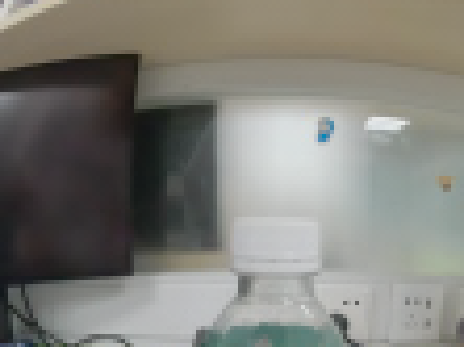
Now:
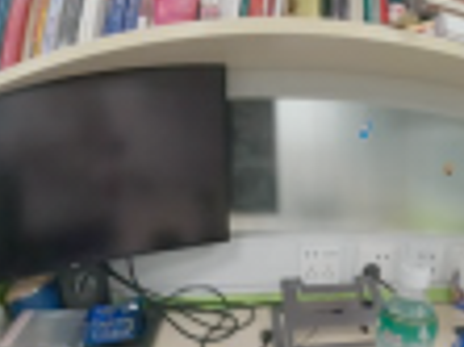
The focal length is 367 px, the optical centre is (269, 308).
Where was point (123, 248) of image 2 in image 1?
[13, 273]
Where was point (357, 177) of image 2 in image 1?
[316, 195]
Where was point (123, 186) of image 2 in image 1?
[14, 197]
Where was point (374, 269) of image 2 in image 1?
[341, 321]
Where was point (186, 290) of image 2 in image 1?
[93, 339]
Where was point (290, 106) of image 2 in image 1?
[227, 106]
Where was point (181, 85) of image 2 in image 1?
[88, 81]
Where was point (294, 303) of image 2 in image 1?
out of view
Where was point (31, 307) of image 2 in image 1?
out of view
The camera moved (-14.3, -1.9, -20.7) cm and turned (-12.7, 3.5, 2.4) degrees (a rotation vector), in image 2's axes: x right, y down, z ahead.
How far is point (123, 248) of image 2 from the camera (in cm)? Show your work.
In image 1: (13, 273)
Lens distortion: too large to triangulate
Depth by eye ≈ 58.5 cm
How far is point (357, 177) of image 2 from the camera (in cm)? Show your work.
In image 1: (316, 195)
Lens distortion: too large to triangulate
Depth by eye ≈ 67.4 cm
